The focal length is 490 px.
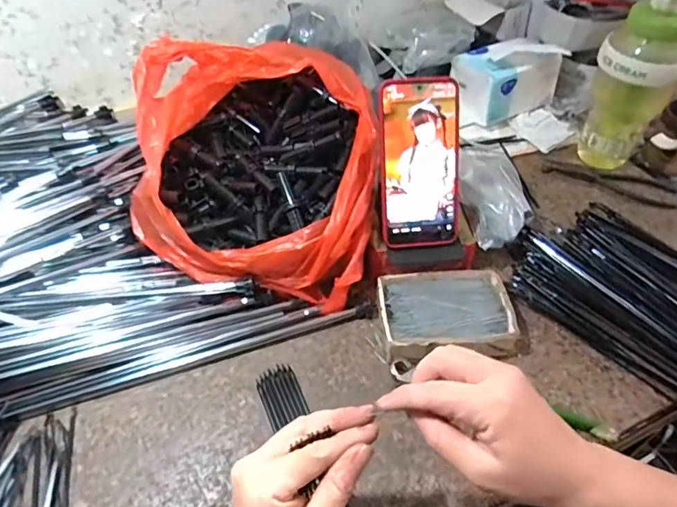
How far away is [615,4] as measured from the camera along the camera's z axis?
678 millimetres

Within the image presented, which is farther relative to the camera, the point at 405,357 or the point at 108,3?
the point at 108,3

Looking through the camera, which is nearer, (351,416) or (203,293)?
(351,416)

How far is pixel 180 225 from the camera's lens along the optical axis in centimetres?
47.1

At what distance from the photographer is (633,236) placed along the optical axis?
1.802ft

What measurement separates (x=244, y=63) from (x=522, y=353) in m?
0.416

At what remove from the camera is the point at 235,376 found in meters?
0.472

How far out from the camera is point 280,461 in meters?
0.284

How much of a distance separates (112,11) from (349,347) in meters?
0.520

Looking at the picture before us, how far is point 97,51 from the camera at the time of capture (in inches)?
25.92

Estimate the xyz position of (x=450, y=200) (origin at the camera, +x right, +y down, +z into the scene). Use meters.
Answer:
(0.114, -0.054, 0.489)

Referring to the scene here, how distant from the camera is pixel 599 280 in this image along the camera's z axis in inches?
20.44

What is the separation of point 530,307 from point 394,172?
21.0 centimetres

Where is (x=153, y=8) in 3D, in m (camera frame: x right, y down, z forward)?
(-0.242, -0.320, 0.647)

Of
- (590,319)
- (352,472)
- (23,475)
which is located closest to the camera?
(352,472)

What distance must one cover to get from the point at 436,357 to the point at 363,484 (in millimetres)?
174

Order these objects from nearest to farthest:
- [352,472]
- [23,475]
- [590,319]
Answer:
[352,472]
[23,475]
[590,319]

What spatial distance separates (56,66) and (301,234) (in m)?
0.434

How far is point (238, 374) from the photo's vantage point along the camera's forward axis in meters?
0.474

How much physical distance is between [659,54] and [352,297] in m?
0.461

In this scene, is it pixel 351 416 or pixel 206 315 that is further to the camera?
pixel 206 315

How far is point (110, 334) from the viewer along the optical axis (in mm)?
495

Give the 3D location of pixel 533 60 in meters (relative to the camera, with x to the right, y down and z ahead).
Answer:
(0.278, -0.276, 0.679)
